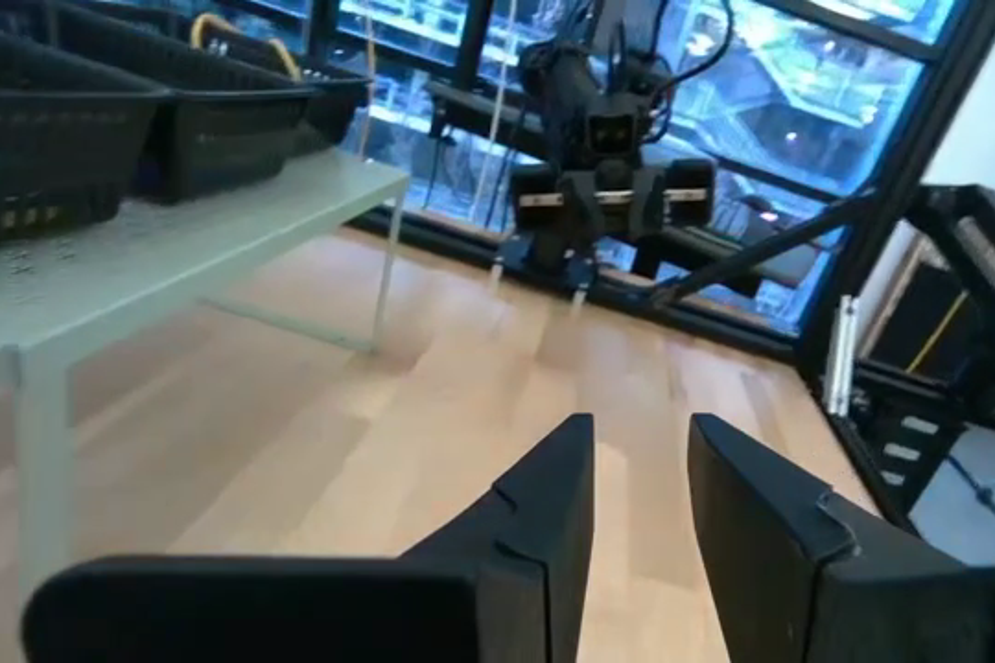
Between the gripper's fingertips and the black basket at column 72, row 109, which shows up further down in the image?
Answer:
The gripper's fingertips are further down in the image.
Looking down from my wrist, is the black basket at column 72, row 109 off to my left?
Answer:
Yes
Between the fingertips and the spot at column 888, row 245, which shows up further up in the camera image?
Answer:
The spot at column 888, row 245 is further up in the camera image.
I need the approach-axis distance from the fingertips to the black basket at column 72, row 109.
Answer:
The black basket at column 72, row 109 is 10.3 cm ahead.
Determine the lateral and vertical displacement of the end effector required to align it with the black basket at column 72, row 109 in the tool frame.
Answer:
Go 17.3 cm to the left and 5.9 cm up.
